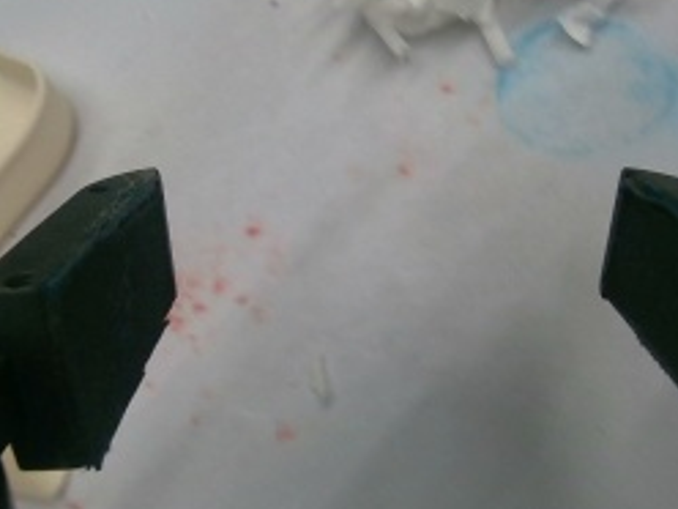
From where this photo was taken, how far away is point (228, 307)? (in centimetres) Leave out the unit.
16.0
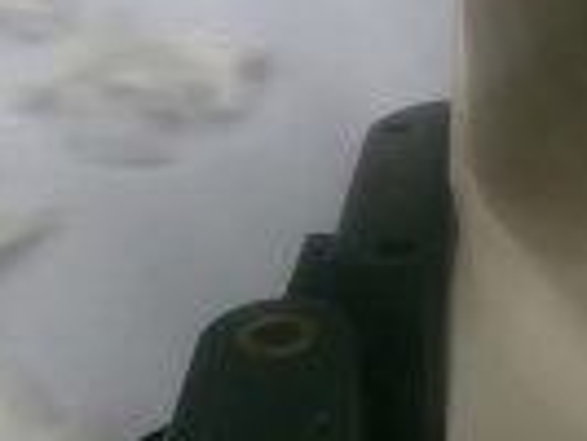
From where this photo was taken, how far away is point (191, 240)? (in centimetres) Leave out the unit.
20.6
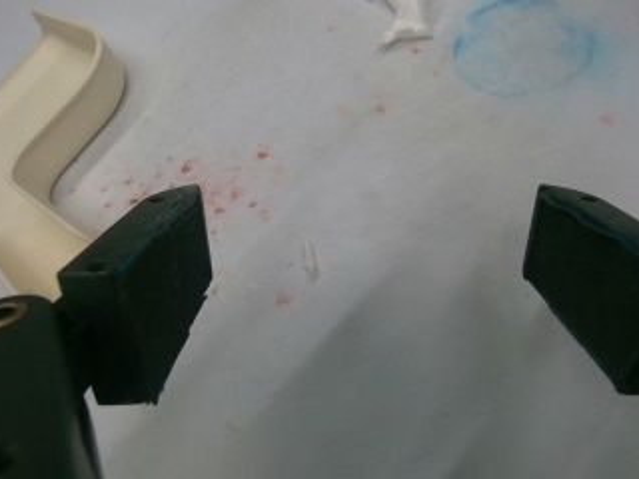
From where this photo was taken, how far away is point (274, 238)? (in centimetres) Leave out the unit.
14.3
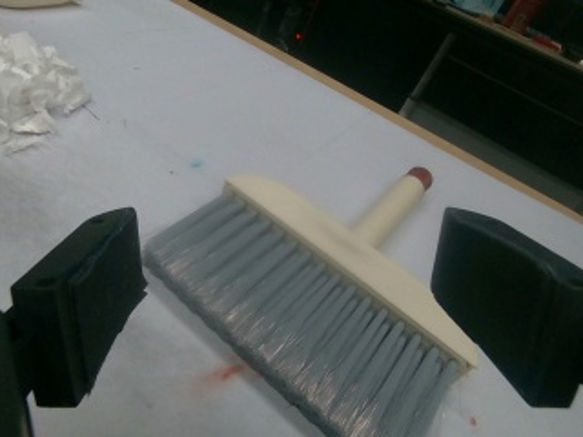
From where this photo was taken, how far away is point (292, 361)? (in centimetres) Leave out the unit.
17.1
